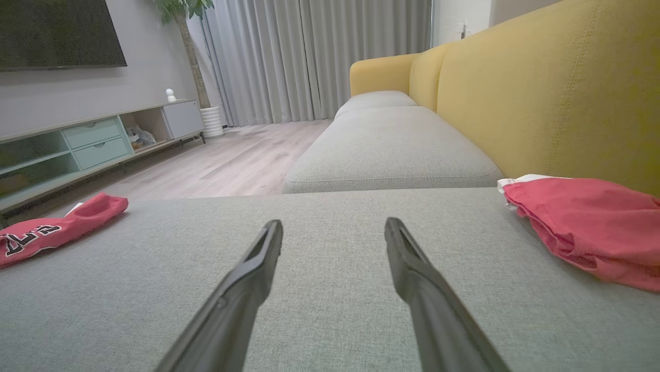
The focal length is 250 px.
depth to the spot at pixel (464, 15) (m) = 1.8
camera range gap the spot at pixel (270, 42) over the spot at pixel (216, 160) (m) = 1.1
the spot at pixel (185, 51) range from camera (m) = 3.1
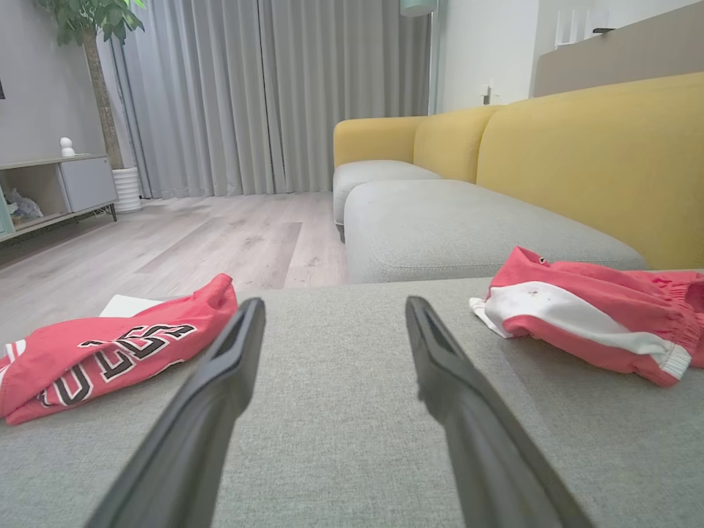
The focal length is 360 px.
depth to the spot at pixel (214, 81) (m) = 3.4
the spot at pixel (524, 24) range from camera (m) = 1.8
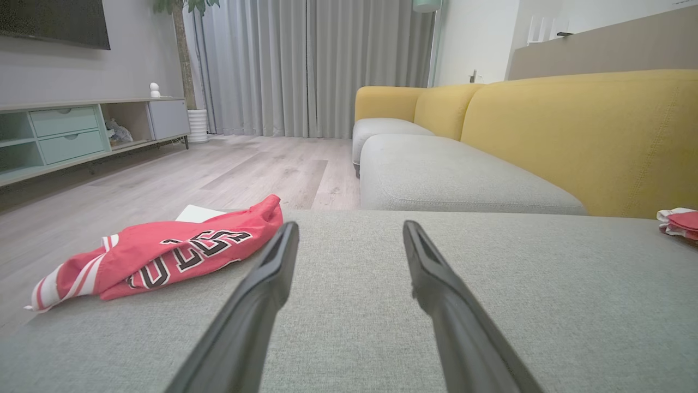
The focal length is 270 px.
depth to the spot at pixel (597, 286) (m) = 0.3
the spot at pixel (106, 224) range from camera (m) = 1.2
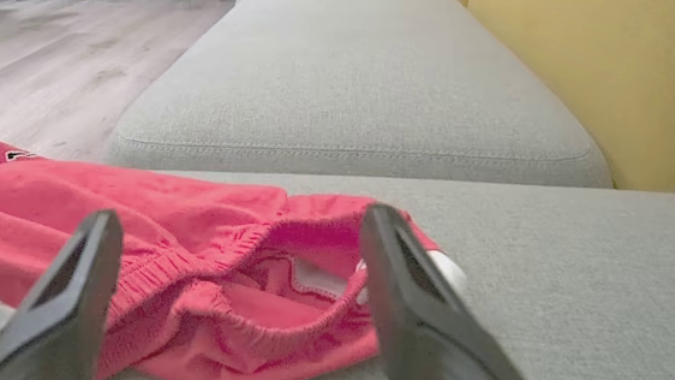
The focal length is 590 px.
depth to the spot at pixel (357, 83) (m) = 0.7
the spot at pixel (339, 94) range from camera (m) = 0.7
